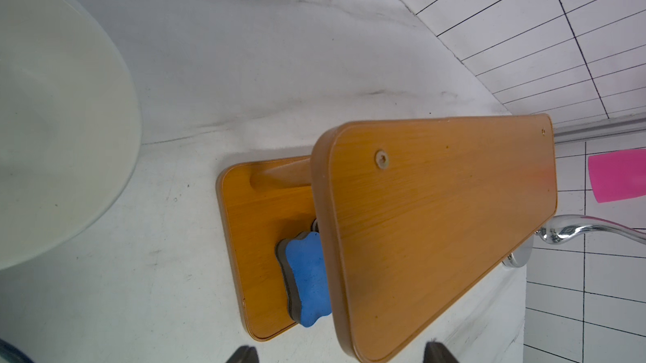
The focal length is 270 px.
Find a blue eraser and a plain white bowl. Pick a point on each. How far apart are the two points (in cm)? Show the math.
Blue eraser: pixel (300, 253), depth ≈ 22.1 cm
Plain white bowl: pixel (36, 116), depth ≈ 14.9 cm
Offset in the image plane ≈ 15.8 cm
Depth offset = 22.1 − 14.9 = 7.2 cm
Distance = √(offset in the image plane² + depth offset²) = √(15.8² + 7.2²) = 17.4 cm
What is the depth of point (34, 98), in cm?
14.8
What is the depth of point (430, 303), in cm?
13.7
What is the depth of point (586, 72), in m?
0.476
